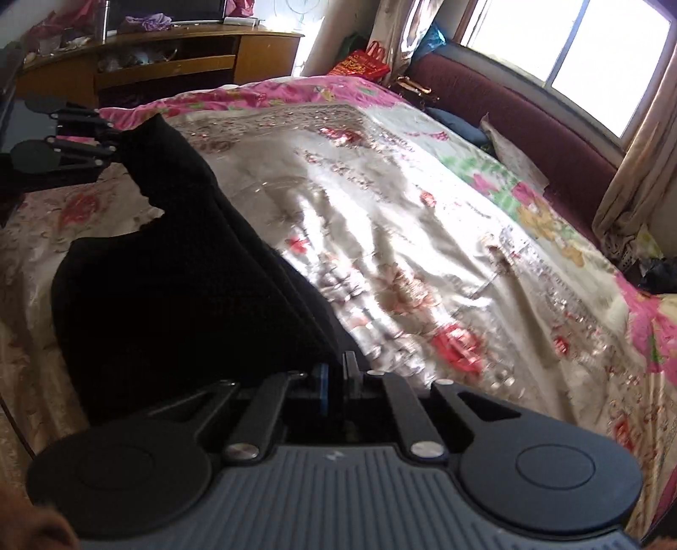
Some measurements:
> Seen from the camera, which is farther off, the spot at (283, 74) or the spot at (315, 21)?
the spot at (315, 21)
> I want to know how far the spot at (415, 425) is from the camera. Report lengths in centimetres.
about 6.3 cm
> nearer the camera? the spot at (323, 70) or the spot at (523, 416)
the spot at (523, 416)
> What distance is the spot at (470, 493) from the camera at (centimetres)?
about 4.3 cm
